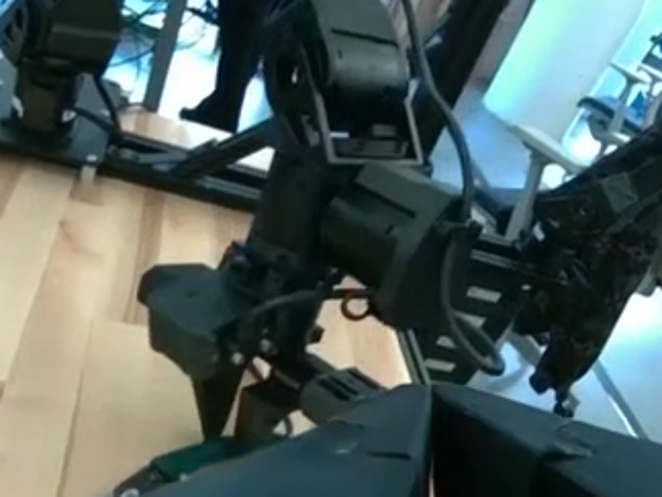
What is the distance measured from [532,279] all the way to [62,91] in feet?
1.89

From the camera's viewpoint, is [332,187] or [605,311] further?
[605,311]

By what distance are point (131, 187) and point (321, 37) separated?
0.38 m

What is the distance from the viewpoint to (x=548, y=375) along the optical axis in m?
1.70

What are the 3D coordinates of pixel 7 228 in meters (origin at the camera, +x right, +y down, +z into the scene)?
(-0.267, -0.016, 0.564)

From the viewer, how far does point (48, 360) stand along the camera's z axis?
46.3 cm

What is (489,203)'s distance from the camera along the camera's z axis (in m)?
1.85

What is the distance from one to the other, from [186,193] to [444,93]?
0.28 m

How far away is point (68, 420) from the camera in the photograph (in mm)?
428

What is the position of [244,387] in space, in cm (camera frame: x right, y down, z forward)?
(-5.3, 8.5, 40.4)

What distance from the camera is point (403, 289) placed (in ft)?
1.12

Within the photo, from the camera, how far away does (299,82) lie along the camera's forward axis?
0.37 m

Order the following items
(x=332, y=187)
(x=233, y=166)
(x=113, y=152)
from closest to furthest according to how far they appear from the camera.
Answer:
(x=332, y=187), (x=113, y=152), (x=233, y=166)

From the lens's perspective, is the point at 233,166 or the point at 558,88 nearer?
the point at 233,166

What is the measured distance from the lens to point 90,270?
55.8cm

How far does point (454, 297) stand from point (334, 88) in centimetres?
12.8

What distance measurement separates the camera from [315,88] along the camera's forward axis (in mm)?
364

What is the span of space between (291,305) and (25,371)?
0.20 metres

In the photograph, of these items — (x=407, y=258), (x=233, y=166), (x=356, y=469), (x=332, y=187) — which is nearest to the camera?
(x=356, y=469)

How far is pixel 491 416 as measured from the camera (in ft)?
0.27

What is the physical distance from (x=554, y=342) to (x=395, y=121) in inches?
55.77

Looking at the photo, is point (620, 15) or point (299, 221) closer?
point (299, 221)

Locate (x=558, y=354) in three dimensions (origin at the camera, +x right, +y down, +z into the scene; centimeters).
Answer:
(58.5, 27.2, 165.0)
